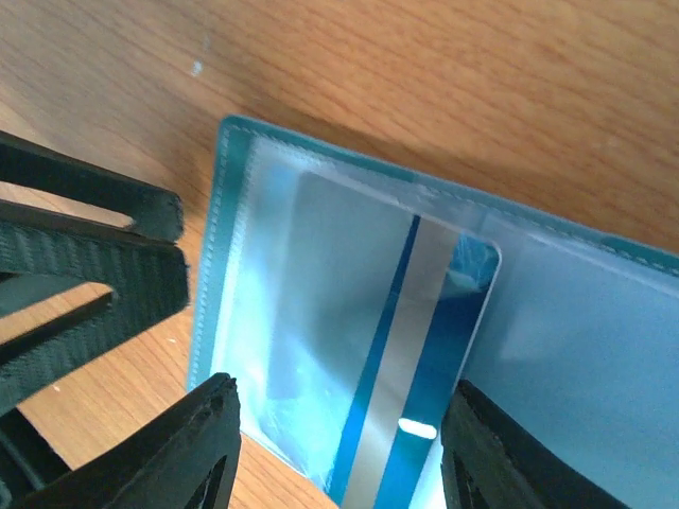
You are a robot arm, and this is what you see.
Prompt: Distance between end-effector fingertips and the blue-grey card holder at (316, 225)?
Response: 0.042m

